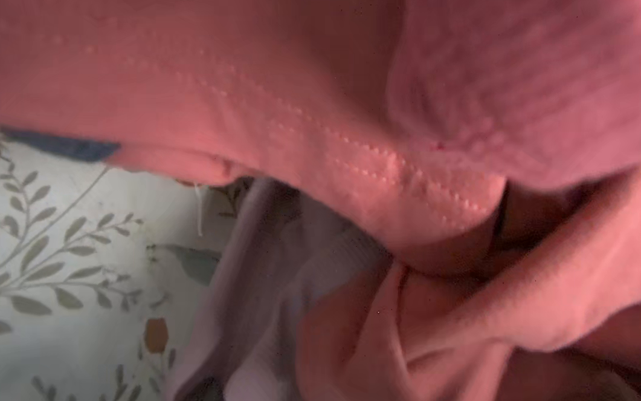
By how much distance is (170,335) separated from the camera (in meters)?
0.145

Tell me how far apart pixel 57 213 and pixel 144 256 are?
2.7 cm

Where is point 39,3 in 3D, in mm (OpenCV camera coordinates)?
(-42, -29, 72)

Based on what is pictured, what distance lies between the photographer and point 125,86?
7.8cm

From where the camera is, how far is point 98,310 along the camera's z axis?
0.463 feet

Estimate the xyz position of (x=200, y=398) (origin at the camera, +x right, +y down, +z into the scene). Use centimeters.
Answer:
(-2.3, 3.8, 9.5)

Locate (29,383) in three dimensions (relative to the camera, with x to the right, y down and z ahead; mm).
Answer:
(-74, 45, 132)

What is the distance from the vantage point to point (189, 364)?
12.8cm

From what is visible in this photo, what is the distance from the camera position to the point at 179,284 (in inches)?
5.91

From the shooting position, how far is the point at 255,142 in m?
0.085

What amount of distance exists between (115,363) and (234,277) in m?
0.039

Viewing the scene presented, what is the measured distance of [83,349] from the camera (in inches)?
5.41

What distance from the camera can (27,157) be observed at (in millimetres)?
148

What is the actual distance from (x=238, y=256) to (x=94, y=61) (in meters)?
0.078

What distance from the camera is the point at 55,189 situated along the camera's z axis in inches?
5.81

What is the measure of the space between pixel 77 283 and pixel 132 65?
0.289 ft

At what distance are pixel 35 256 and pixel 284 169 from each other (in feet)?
0.304
